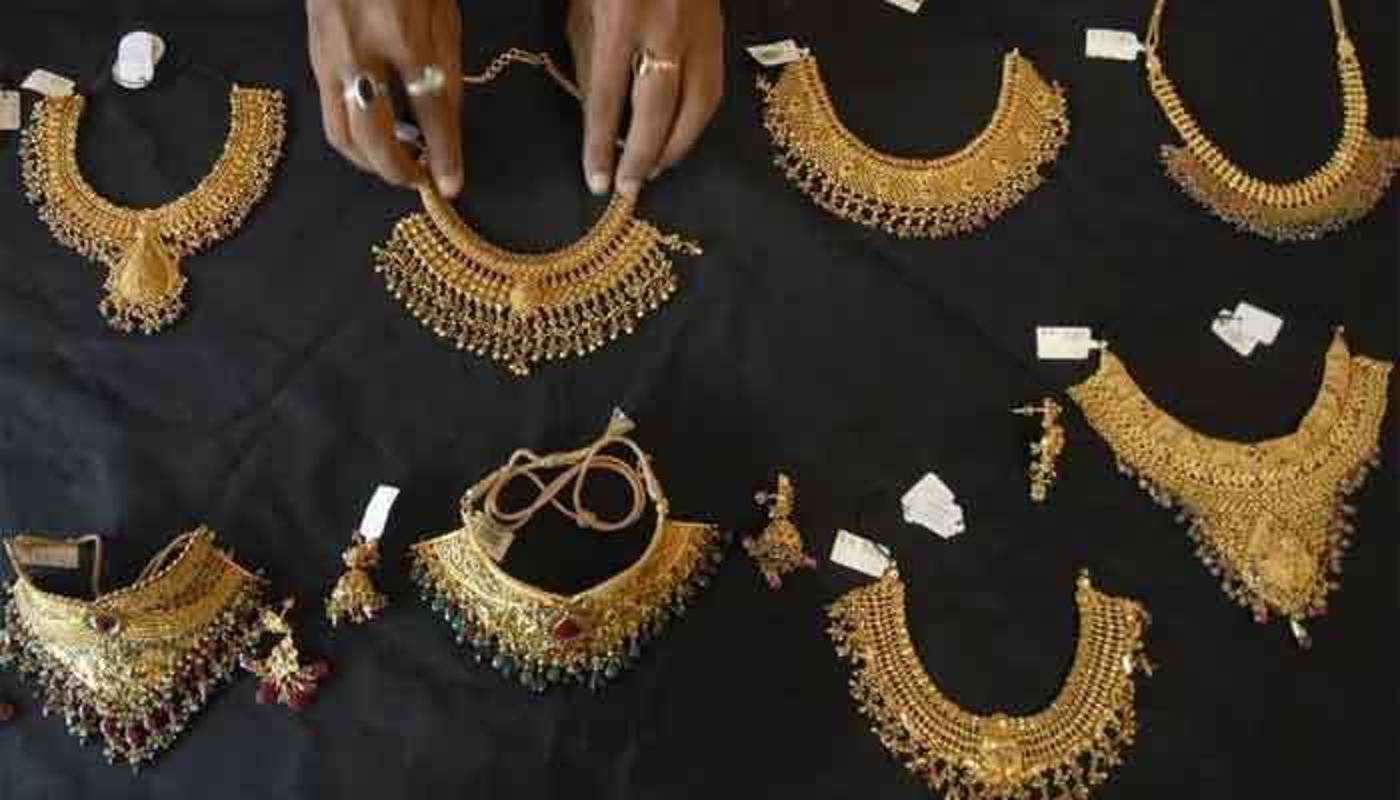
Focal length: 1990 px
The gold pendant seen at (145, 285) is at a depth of 101.3 centimeters.
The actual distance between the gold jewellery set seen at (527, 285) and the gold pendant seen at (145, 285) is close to 19.4 centimeters.
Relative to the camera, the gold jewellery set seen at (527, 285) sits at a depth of 101.2 centimeters.
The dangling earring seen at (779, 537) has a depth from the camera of 96.8 centimeters.
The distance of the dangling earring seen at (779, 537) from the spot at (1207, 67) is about 38.3 centimeters.
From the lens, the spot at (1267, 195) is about 107.4 centimeters away.
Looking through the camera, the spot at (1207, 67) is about 111.7 centimeters away.
